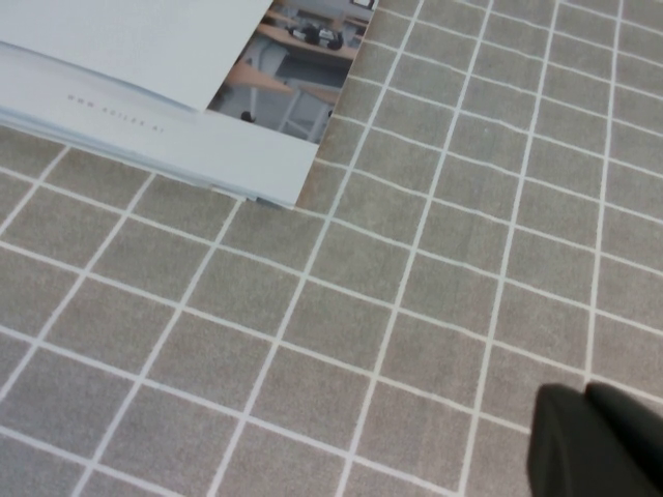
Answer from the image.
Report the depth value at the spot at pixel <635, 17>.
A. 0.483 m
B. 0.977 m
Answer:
A
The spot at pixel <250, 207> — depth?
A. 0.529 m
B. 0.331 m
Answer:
B
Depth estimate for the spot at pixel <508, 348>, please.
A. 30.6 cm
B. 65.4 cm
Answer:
A
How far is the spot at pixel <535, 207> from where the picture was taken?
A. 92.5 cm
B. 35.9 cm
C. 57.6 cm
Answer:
B
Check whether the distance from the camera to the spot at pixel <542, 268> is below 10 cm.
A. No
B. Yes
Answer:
A
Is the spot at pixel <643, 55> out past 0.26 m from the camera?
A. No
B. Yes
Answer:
B
